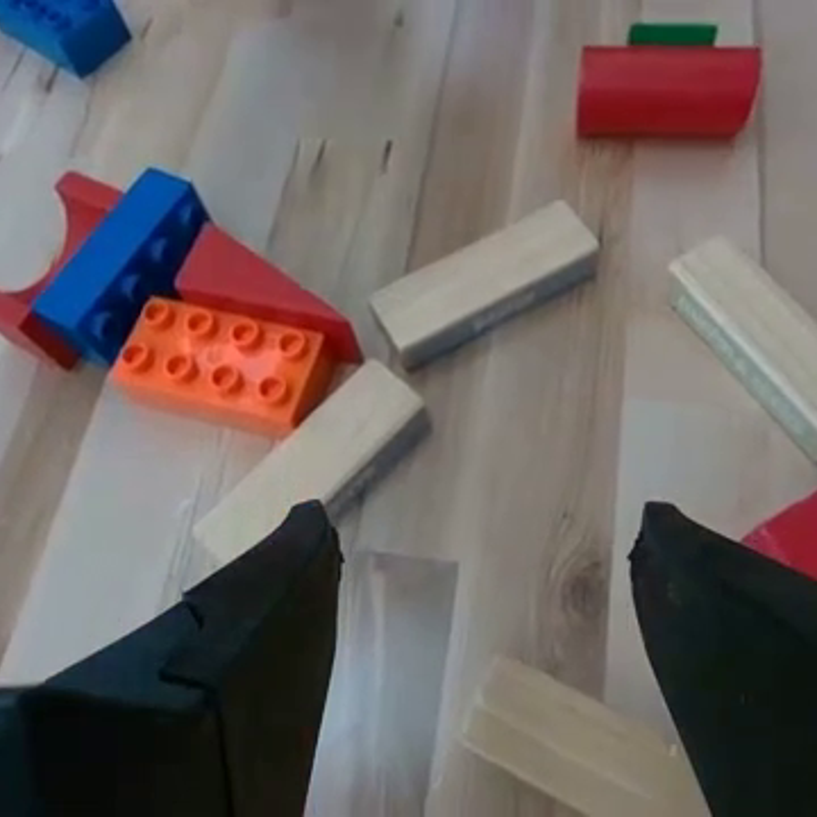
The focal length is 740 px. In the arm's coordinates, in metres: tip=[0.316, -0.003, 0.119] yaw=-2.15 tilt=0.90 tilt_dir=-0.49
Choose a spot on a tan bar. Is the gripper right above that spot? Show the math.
Tan bar: at (568, 738)
Where the gripper would land: (495, 680)
Error right in the picture ~ 0.018 m
Error up in the picture ~ -0.013 m
Picture right, in the arm's axes = (cos(yaw), sin(yaw)) = (cos(-2.15), sin(-2.15)) = (-0.547, -0.837)
Picture up, in the arm's axes = (-sin(yaw), cos(yaw)) = (0.837, -0.547)
Move = error right * picture right + error up * picture up = 0.018 * (-0.547, -0.837) + (-0.013) * (0.837, -0.547) = (-0.021, -0.008) m
New position = tip + move = (0.316, -0.003) + (-0.021, -0.008) = (0.295, -0.011) m
Length of the move = sqrt((-0.021)**2 + (-0.008)**2) = 0.022 m
Lined up (within 0.02 m)? 0.022 >= 0.02, so no
